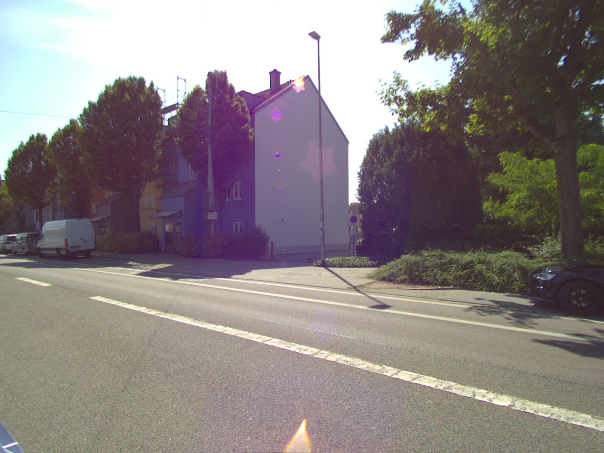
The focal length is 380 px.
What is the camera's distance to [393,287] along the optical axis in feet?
36.9

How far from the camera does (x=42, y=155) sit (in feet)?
133

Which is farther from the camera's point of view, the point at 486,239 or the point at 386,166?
the point at 386,166

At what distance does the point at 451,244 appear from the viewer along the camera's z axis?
1525 centimetres

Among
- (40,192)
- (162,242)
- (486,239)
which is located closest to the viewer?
(486,239)

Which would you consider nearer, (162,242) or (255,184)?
(255,184)

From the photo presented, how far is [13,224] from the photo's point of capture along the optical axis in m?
49.1

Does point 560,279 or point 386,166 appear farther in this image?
point 386,166

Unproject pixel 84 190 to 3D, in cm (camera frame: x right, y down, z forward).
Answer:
(-2083, -335, 3478)

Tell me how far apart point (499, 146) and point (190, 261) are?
21.8 meters

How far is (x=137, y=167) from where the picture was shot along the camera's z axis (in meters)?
26.4

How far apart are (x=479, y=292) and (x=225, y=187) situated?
16.0 m

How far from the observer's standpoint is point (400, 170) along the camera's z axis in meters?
15.7

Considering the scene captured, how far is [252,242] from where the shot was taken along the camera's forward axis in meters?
23.3

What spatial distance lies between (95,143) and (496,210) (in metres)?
26.0

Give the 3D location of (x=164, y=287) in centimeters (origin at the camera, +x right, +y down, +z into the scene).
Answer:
(-390, 167, 1044)

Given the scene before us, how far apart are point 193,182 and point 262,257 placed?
26.3ft

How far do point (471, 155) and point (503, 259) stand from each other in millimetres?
6627

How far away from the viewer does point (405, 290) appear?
34.2ft

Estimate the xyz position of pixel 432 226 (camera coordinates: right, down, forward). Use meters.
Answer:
(5.31, 0.00, 15.74)

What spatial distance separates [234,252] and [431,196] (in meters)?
11.7

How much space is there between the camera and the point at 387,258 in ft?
54.3

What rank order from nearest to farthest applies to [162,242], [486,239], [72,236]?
[486,239], [72,236], [162,242]
